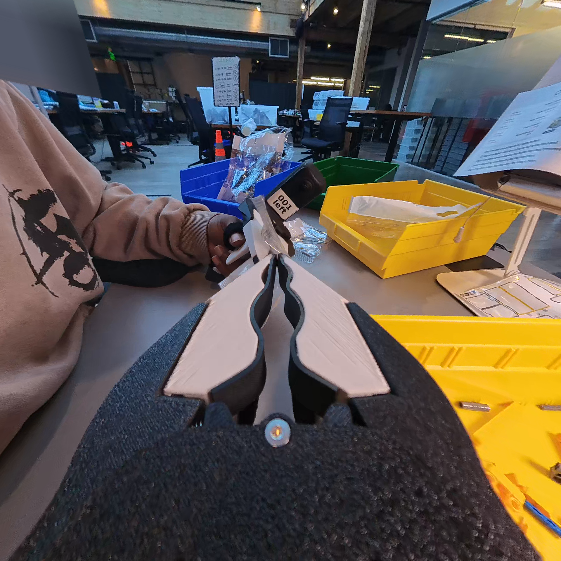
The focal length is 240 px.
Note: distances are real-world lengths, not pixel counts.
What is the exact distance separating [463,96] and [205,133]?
4.37 m

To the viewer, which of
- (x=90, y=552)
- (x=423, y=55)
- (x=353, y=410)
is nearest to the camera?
(x=90, y=552)

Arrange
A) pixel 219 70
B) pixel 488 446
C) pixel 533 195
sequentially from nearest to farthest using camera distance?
pixel 488 446, pixel 533 195, pixel 219 70

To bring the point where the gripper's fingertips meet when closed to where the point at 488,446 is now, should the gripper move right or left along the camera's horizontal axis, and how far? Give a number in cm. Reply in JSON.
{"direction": "right", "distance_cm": 17.3}

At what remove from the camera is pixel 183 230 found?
344 millimetres

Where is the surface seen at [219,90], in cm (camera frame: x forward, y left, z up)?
(198.3, 51.3, 159.9)

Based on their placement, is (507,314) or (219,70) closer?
(507,314)

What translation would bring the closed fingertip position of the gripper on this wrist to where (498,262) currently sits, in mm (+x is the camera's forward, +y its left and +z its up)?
(304, -424, 20)

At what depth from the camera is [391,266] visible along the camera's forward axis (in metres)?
0.38

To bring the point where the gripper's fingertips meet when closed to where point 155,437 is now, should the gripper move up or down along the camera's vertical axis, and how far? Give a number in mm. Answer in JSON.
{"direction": "down", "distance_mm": 51}

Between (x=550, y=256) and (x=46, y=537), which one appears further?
(x=550, y=256)

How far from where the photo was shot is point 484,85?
11.922ft

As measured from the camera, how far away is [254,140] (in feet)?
2.10

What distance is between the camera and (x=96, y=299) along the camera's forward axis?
13.02 inches

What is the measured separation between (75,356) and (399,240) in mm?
425

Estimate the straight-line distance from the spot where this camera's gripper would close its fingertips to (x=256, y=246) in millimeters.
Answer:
76

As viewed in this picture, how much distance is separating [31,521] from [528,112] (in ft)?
2.09

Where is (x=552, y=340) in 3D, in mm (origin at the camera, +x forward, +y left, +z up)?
(186, -215, -47)

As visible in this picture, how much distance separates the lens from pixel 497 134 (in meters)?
0.34

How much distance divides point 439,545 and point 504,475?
0.22m

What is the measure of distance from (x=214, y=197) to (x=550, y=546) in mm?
756

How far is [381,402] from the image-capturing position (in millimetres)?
62

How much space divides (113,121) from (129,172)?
730 mm

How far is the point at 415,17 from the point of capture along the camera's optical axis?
16.138 ft

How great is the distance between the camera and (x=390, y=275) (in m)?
0.39

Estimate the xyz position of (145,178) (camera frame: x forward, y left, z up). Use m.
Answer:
(3.522, 2.018, 1.524)

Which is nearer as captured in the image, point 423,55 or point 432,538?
point 432,538
